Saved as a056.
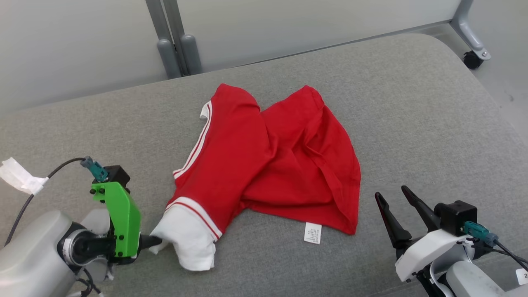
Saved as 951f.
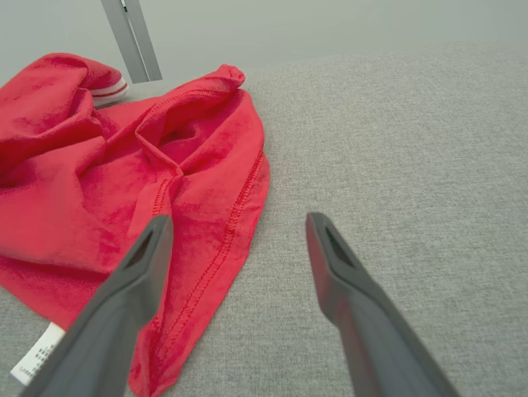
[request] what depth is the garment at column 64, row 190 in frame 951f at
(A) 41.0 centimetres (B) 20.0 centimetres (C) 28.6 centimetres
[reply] B
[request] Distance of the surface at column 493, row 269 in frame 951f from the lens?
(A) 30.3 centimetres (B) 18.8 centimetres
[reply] B
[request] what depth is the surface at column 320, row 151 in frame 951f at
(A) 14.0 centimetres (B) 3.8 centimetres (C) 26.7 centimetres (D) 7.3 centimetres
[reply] C
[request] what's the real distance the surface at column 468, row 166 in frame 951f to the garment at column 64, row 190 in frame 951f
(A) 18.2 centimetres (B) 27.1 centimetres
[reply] B
